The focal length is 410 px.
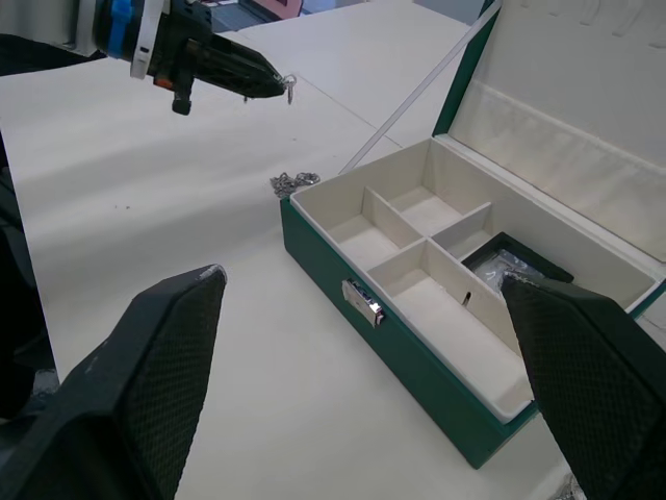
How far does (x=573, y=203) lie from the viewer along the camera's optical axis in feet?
1.03

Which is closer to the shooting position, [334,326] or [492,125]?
[334,326]

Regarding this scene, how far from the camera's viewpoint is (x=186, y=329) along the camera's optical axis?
76 millimetres

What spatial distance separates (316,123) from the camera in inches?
20.22

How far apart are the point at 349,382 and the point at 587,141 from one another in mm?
249

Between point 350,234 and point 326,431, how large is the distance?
0.17 m

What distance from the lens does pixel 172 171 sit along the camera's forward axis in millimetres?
443

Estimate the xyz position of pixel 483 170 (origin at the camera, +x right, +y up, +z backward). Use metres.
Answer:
(0.129, 0.067, -0.345)

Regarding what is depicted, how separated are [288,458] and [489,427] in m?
0.12

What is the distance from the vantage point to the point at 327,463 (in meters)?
0.24

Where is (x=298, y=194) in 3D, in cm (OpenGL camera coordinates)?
(-2.7, 4.3, -32.4)

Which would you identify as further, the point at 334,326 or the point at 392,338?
the point at 334,326

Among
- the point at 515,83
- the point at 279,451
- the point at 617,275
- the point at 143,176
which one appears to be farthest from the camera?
the point at 143,176

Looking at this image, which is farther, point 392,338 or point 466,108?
point 466,108

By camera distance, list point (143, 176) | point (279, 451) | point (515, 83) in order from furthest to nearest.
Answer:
point (143, 176), point (515, 83), point (279, 451)

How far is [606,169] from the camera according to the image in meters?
0.29

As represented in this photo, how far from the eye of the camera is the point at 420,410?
0.868 ft

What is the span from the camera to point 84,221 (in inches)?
15.30

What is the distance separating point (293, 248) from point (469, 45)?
0.757 ft

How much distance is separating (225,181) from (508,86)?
28.5 cm

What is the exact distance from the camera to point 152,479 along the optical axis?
0.204 ft

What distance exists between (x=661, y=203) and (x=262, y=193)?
330mm

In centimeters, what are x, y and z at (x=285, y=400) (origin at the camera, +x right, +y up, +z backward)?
(-3.1, -10.1, -26.9)
